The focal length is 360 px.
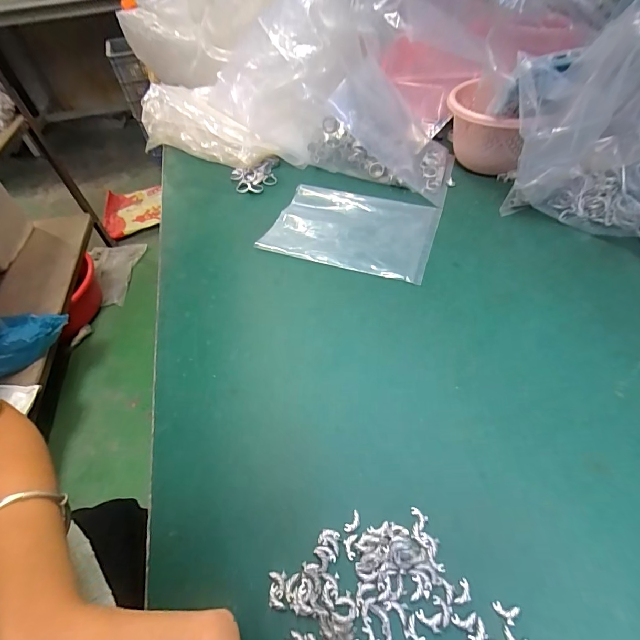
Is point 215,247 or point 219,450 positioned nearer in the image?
point 219,450

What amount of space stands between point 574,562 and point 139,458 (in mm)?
1100

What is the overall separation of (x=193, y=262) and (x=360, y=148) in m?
0.29

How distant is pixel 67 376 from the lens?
4.059 feet

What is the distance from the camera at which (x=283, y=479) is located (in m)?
0.26

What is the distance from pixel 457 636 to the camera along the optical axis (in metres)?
0.20

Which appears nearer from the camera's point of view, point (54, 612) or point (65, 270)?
point (54, 612)

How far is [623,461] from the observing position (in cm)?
25.3

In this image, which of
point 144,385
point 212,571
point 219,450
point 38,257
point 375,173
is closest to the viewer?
point 212,571

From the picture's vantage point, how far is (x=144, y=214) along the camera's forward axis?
1.82 m

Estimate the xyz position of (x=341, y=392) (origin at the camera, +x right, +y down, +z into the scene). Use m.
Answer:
(0.018, 0.061, 0.304)

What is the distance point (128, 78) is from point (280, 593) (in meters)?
2.44

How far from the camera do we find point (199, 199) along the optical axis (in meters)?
0.52

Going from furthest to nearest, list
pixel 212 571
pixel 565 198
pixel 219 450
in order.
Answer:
pixel 565 198
pixel 219 450
pixel 212 571

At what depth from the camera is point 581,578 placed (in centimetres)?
21.3

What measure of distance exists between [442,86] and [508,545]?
57.7 cm

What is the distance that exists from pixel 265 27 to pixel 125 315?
4.111 ft

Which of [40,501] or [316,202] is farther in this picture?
[316,202]

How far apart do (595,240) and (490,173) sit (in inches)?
6.25

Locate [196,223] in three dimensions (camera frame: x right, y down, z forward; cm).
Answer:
(-16.7, -13.1, 48.8)

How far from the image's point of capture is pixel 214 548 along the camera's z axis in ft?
0.76

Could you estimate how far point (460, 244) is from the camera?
407 millimetres

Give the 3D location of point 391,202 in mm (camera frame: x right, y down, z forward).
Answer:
(94, -154, 471)
